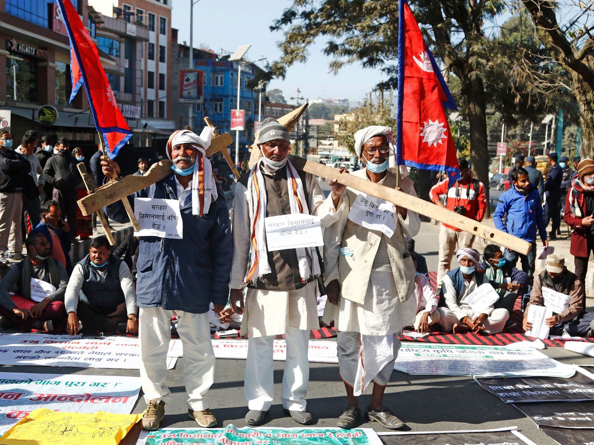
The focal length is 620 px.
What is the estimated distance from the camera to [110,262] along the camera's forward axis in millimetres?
6446

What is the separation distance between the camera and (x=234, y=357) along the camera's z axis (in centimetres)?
579

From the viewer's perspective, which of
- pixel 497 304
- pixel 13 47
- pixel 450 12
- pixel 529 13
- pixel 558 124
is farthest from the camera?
pixel 558 124

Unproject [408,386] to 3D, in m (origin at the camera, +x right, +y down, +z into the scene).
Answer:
(0.93, 1.37, 5.20)

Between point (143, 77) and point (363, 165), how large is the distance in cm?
4925

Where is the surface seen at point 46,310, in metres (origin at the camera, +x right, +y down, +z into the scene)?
(-2.58, 0.91, 6.36)

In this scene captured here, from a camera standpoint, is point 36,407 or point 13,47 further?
point 13,47

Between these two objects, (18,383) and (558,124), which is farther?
(558,124)

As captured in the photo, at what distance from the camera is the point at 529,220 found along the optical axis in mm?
8479

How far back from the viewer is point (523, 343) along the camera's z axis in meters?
6.44

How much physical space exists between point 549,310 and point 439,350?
154cm

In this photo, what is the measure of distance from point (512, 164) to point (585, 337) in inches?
1903

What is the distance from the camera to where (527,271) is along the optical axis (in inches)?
339

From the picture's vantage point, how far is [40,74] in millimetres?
26554

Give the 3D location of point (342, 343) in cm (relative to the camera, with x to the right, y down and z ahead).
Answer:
(33, 86, 444)

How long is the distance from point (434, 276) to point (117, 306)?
5.64 metres

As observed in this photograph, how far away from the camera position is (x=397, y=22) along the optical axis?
17.3 metres

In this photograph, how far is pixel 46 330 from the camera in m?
6.28

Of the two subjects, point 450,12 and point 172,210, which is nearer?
point 172,210

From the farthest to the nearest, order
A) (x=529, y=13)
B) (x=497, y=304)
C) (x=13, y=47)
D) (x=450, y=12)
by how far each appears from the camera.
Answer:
(x=13, y=47) → (x=450, y=12) → (x=529, y=13) → (x=497, y=304)

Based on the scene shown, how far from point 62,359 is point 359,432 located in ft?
9.19

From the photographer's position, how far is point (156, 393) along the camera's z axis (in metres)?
4.20

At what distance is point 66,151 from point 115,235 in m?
3.05
